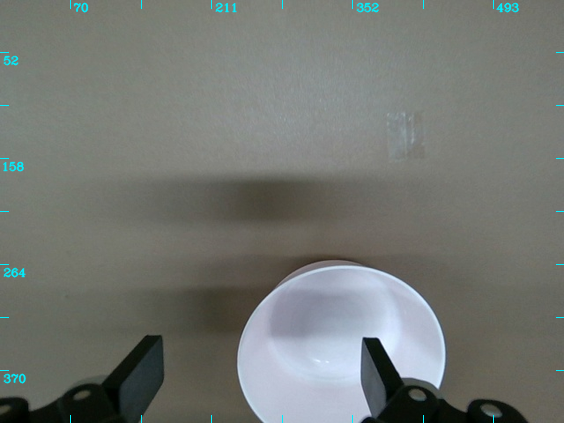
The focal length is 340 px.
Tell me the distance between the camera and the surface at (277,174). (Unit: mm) 216 millimetres
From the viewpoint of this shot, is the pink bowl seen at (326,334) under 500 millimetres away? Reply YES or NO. YES
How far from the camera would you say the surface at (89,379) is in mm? 229 millimetres
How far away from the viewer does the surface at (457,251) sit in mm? 225 millimetres
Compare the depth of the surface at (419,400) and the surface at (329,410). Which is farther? the surface at (329,410)
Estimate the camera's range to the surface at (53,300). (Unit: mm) 233 millimetres
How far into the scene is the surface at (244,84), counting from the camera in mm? 207 millimetres
